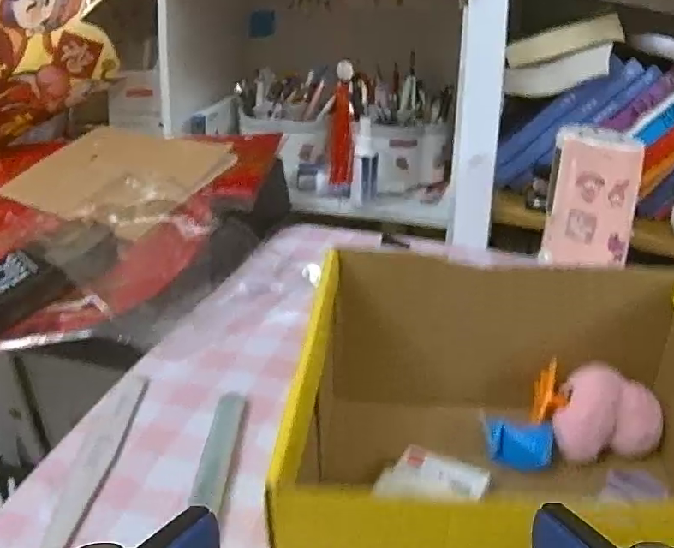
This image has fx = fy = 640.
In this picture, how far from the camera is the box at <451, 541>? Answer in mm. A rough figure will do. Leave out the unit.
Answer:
211
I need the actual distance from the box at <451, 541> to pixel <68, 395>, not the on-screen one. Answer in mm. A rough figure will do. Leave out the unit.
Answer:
1082
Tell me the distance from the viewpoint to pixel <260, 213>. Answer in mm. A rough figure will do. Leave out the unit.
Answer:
693
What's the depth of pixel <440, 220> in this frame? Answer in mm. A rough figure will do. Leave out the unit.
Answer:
772
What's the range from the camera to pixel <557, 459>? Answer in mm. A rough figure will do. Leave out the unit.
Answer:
381
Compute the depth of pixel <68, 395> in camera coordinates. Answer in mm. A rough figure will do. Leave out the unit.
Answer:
1131
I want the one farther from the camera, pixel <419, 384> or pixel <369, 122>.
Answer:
pixel <369, 122>
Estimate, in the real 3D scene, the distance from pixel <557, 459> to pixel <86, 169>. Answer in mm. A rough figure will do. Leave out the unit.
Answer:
605
